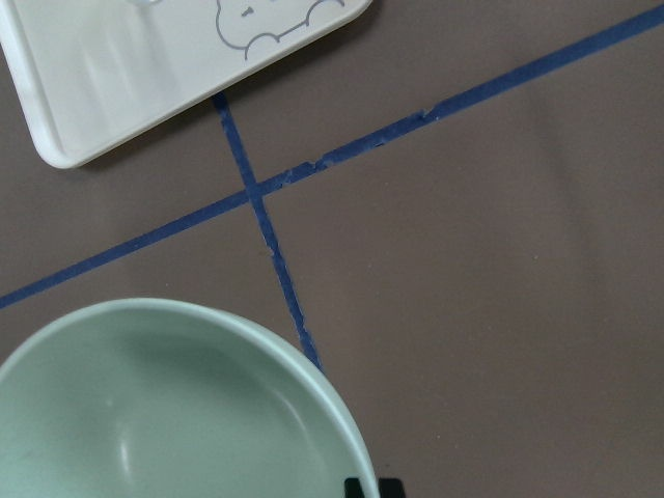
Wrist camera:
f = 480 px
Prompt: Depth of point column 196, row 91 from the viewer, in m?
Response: 0.35 m

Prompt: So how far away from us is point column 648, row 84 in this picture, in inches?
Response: 10 in

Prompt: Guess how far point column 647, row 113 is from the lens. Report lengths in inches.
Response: 11 in

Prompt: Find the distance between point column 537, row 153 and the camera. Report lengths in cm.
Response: 29 cm

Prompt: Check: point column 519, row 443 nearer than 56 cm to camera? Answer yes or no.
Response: Yes

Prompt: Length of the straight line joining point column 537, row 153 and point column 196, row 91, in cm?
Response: 24 cm

